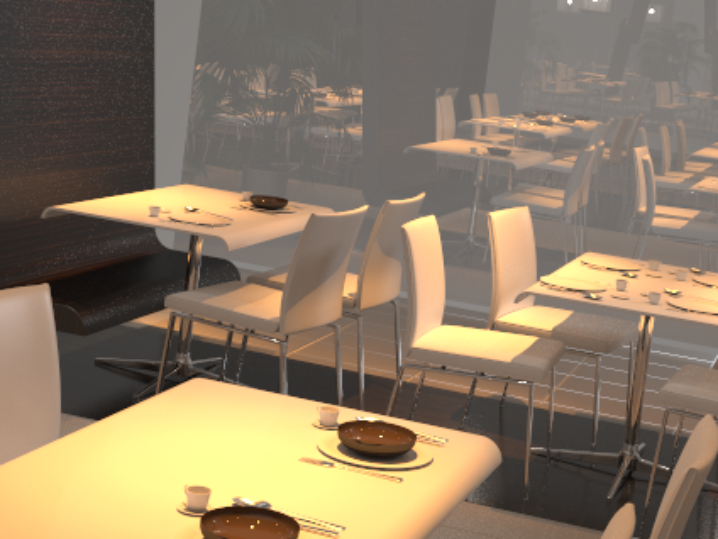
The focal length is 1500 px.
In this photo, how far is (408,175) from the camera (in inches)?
327

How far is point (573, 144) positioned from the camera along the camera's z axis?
26.2ft

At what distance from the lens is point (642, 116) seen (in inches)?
308

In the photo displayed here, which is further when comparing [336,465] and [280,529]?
[336,465]

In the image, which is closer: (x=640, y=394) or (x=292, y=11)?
(x=640, y=394)

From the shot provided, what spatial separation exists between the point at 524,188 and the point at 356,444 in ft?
16.8

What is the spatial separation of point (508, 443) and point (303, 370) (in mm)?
1157

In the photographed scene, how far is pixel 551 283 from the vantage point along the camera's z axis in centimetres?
539

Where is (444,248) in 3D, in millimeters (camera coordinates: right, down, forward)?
(473, -119, 8298)

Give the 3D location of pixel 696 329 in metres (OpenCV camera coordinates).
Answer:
(1.78, 0.32, 7.89)

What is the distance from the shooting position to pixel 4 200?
5.91 meters

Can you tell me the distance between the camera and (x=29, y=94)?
237 inches

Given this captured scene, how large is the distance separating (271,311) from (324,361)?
1.32 m

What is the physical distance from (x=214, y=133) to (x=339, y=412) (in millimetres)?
5393

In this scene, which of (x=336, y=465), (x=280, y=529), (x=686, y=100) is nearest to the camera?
(x=280, y=529)

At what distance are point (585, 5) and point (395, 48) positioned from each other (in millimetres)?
1094

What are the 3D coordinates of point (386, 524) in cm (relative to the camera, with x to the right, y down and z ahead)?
(5, 45, 278)

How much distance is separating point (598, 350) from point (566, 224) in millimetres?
2291

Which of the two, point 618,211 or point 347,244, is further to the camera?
point 618,211

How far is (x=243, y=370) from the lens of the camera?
665 cm

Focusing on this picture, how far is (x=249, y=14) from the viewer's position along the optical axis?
8.51 metres

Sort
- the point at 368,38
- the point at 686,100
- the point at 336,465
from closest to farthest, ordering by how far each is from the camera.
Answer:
the point at 336,465 < the point at 686,100 < the point at 368,38

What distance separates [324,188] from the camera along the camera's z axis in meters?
8.49
